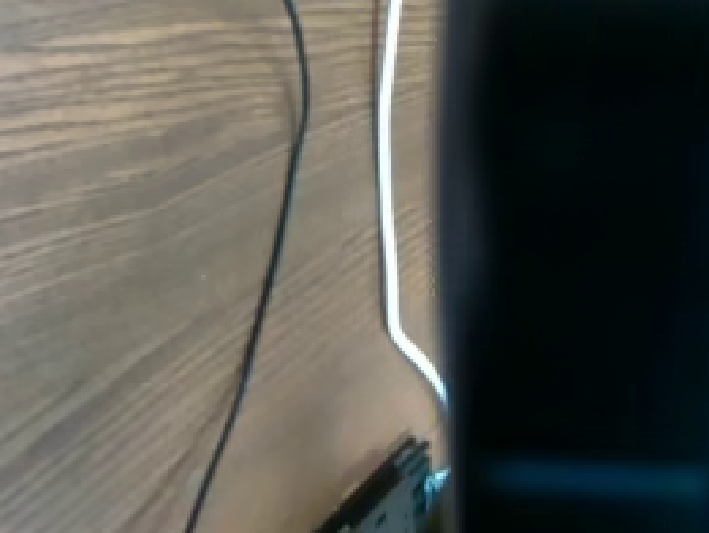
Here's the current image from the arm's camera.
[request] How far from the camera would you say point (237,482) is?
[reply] Its depth is about 0.584 meters.
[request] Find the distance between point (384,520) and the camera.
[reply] I'd estimate 0.702 meters.
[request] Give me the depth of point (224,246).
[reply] Close to 0.536 meters.
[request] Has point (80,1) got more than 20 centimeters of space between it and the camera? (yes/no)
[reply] Yes
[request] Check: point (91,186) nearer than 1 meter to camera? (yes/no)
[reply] Yes
